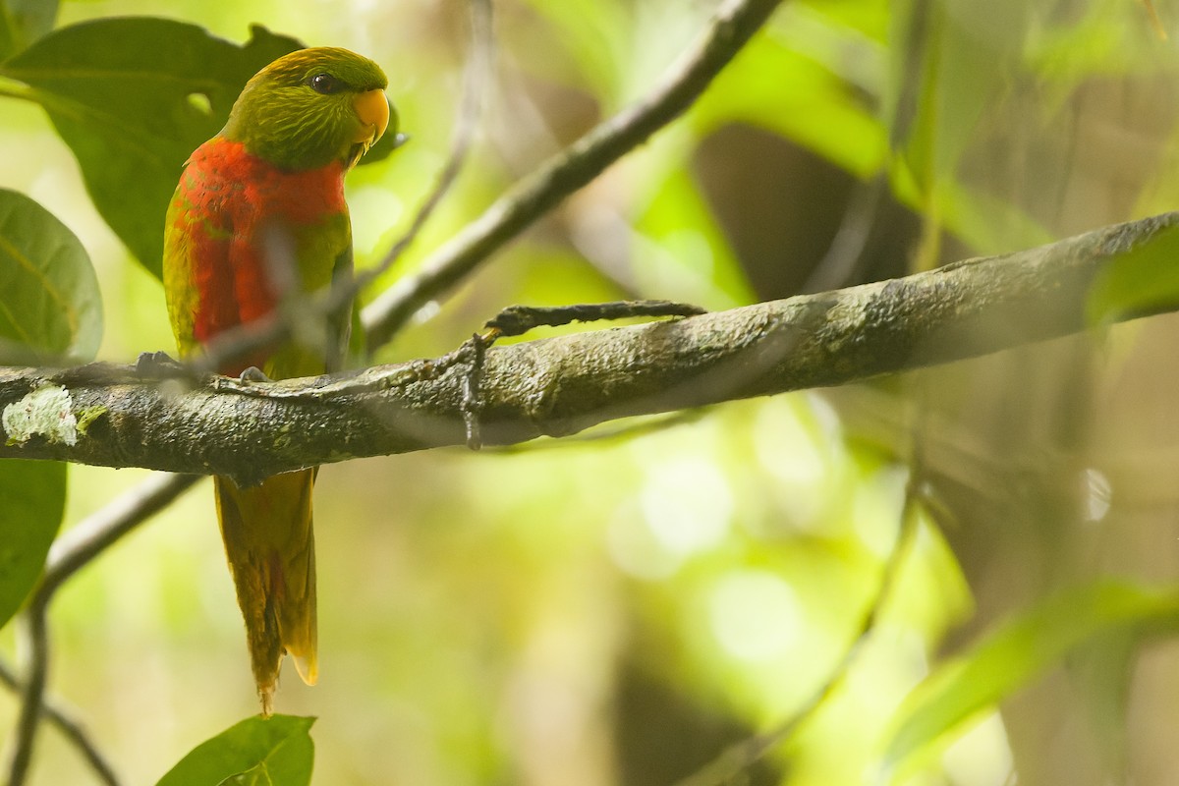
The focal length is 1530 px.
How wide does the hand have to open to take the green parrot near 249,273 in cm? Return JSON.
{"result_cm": 5.2}
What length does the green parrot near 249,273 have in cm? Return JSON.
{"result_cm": 19.0}
